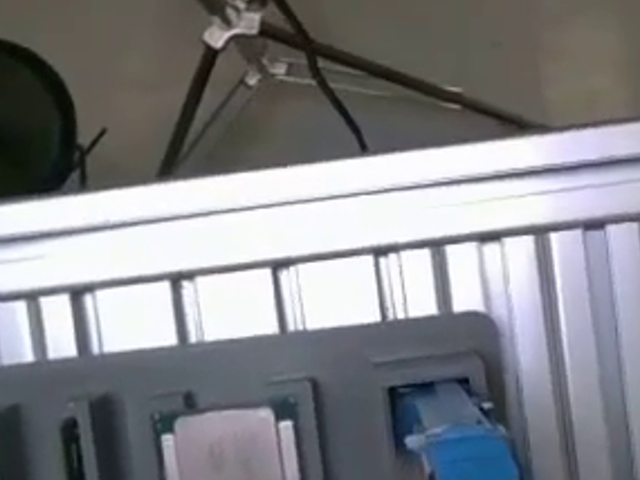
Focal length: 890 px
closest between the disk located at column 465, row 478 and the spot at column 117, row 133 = disk located at column 465, row 478
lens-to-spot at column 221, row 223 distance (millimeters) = 357
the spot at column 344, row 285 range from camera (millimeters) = 351
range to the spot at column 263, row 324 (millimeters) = 351
